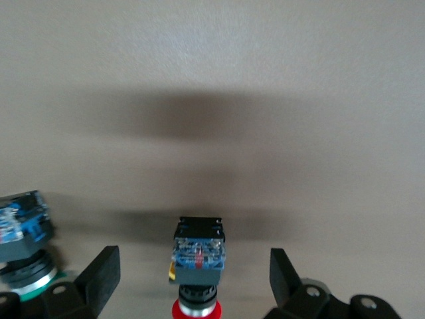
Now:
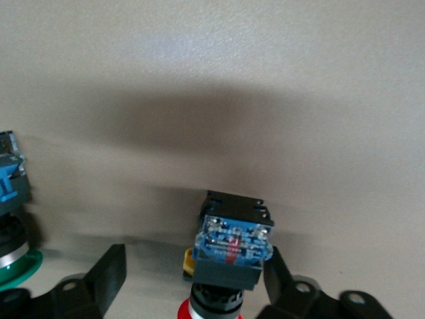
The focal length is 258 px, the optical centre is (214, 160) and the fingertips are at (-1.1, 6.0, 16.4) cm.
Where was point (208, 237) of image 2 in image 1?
[180, 252]
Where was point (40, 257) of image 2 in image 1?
[65, 276]
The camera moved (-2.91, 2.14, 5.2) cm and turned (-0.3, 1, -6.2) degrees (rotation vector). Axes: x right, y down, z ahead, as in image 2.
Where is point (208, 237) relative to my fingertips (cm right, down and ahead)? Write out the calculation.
Match in image 1: (180, 252)
Lens distortion: small
With the camera's turn undone = (180, 252) rotated by (0.3, -1, 6.2) degrees = (166, 246)
Disparity in x = 166 - 208 = -42 px
Pixels from centre = 166 - 214 = -48 px
Depth = (focal length * move right - pixels from centre * move ahead) / disparity = (258 * (-2.91) - (-48) * 5.2) / (-42) = (-750.78 - (-249.6)) / (-42) = -501.18 / (-42) = 11.9 cm
Right of the camera = (x - centre x) * depth / focal length = (208 - 214) * 11.9 / 258 = -0.3 cm
Down from the camera = (y - centre y) * depth / focal length = (237 - 160) * 11.9 / 258 = 3.6 cm
Offset = (right, down, depth) - fingertips = (-0.3, 3.6, 11.9) - (-1.1, 6.0, 16.4) = (0.8, -2.4, -4.5) cm
Between the fingers? no
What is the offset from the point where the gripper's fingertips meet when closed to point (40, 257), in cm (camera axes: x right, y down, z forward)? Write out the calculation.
Match in image 1: (65, 276)
Lens distortion: small
With the camera's turn undone = (65, 276) rotated by (0.3, -1, 6.2) degrees = (48, 258)
Disparity in x = 48 - 40 = 8 px, too small to triangulate
Depth by eye ≈ 14.4 cm
Right of the camera = (x - centre x) * depth / focal length = (40 - 214) * 14.4 / 258 = -9.7 cm
Down from the camera = (y - centre y) * depth / focal length = (257 - 160) * 14.4 / 258 = 5.4 cm
Offset = (right, down, depth) - fingertips = (-9.7, 5.4, 14.4) - (-1.1, 6.0, 16.4) = (-8.6, -0.6, -2.0) cm
Between the fingers? no
